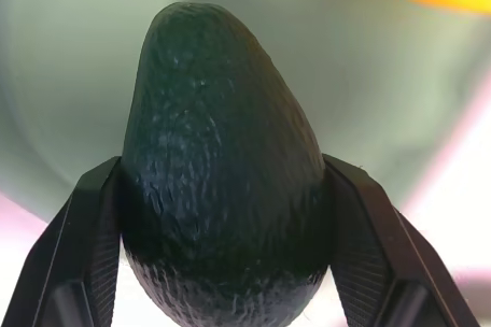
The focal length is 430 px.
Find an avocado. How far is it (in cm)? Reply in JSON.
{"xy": [225, 205], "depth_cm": 9.4}
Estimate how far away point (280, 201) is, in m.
0.097
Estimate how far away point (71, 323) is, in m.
0.083
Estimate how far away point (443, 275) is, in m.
0.079
